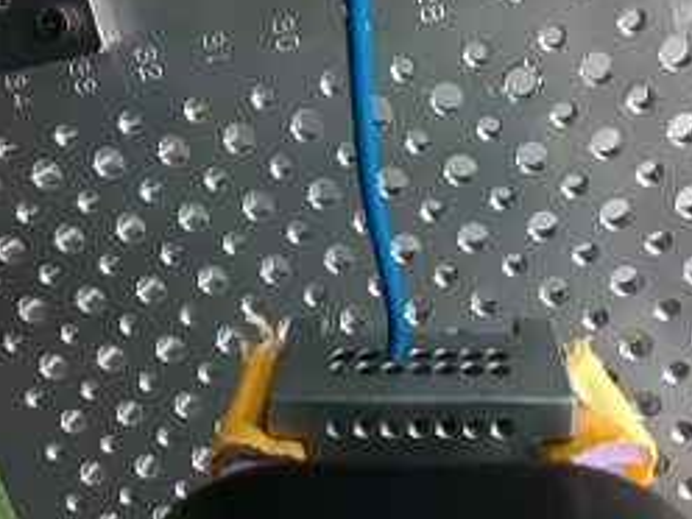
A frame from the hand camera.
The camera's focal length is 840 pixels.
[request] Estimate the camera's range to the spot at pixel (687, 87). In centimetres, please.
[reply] 21.3
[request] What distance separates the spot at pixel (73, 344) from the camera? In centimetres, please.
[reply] 27.3
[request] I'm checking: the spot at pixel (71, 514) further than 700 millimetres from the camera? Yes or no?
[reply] no
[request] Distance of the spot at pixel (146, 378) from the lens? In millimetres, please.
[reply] 275
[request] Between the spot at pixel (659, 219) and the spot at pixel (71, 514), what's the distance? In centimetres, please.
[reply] 21.7
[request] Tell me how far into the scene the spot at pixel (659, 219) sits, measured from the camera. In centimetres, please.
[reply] 22.5
